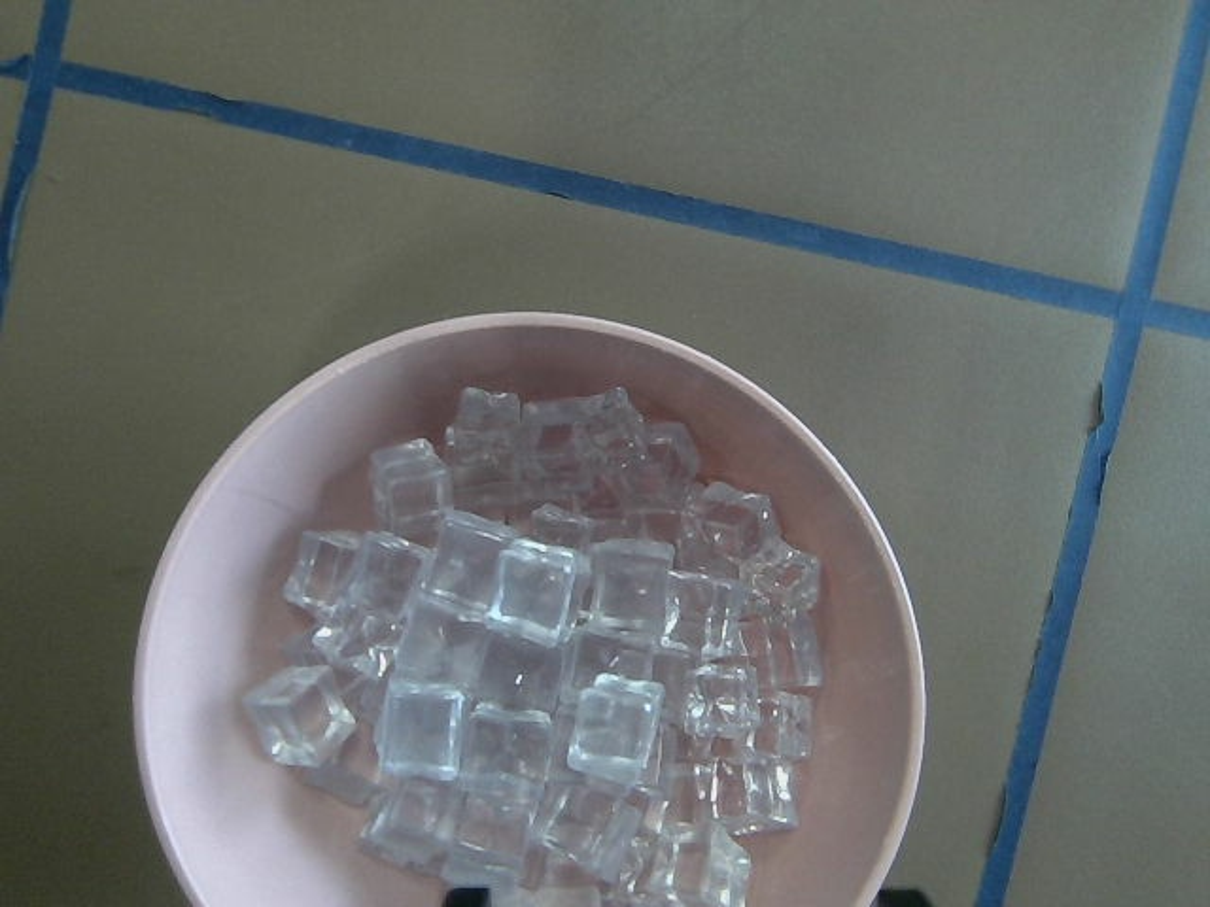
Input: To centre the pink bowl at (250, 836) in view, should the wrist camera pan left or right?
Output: Left
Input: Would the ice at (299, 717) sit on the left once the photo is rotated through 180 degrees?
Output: No
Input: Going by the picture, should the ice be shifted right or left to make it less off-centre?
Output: Right
